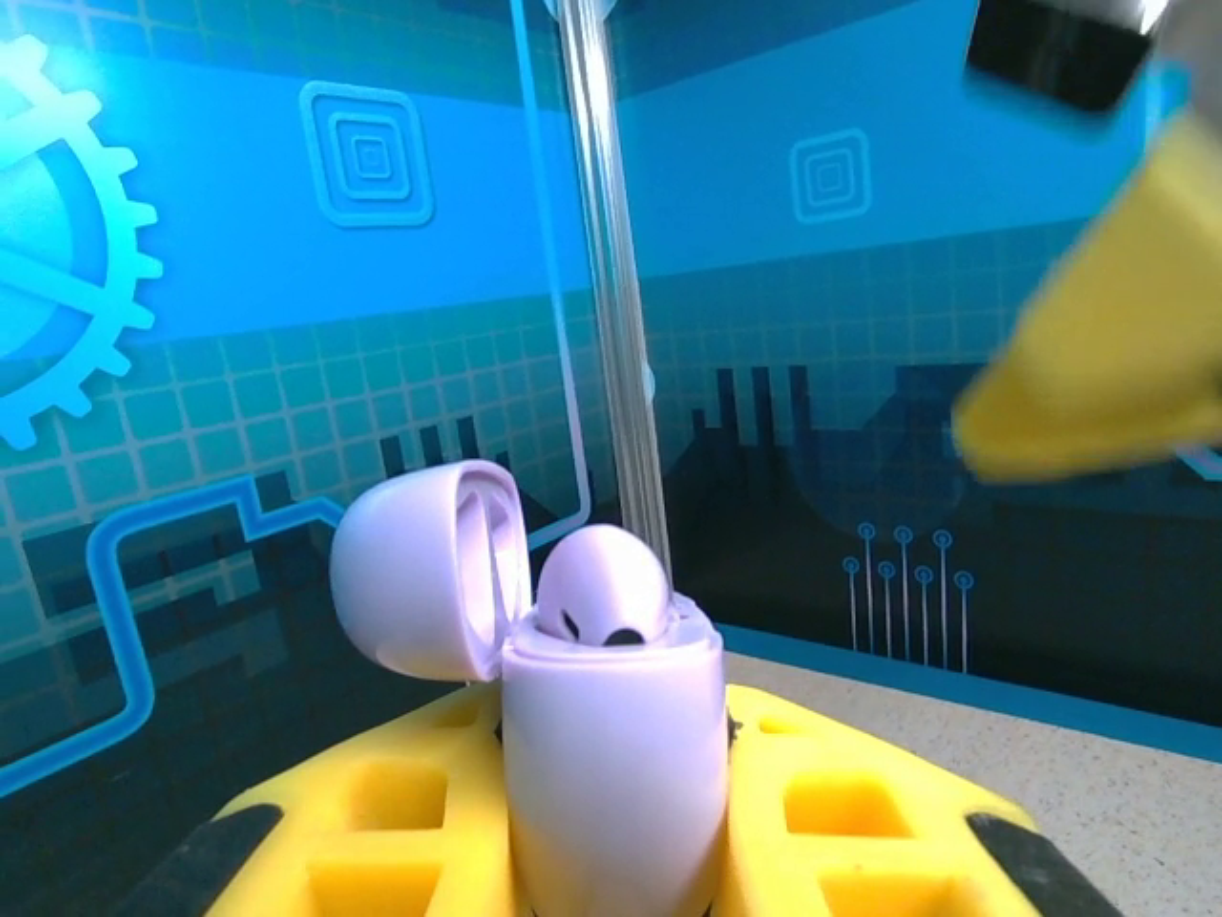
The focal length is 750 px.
Operator: What's the actual width across the earbud? I need it in millimetres.
Robot: 12
Operator: Estimate the distance that separates the earbud at pixel (602, 598) and the lilac case at pixel (611, 767). I need it in millimetres.
Robot: 14
Operator: In this picture, how far from the camera is the lilac case? I need it in millimetres.
Robot: 61
Operator: Give me the range from the camera to the earbud. I need it in millimetres.
Robot: 68
